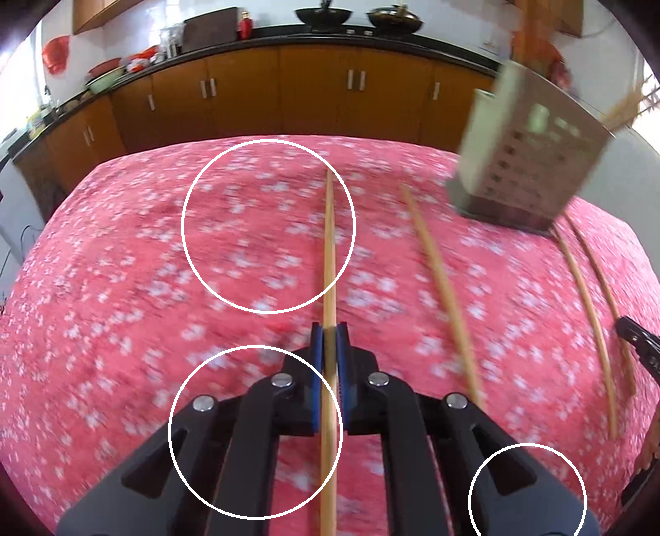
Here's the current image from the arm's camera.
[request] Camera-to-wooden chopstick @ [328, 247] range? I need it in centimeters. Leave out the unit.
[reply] 16.4
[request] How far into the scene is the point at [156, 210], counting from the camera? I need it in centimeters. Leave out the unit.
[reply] 18.6
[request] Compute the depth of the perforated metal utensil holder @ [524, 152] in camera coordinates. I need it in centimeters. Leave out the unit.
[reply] 13.8
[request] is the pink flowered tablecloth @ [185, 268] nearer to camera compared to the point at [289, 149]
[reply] Yes
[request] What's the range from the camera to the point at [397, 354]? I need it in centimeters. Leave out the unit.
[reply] 12.5
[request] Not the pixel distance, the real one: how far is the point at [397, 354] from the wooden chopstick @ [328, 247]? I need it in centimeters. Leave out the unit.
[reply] 7.9
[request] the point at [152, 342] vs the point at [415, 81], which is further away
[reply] point at [415, 81]
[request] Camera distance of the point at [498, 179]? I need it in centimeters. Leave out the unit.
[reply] 16.7
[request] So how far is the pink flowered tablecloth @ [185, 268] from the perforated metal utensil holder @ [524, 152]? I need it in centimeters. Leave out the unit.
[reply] 26.6
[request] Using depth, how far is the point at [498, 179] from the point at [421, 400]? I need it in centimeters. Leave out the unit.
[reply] 18.8
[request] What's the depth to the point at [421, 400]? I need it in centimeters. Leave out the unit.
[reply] 7.0
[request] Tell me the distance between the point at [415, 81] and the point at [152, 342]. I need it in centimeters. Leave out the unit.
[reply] 140.3
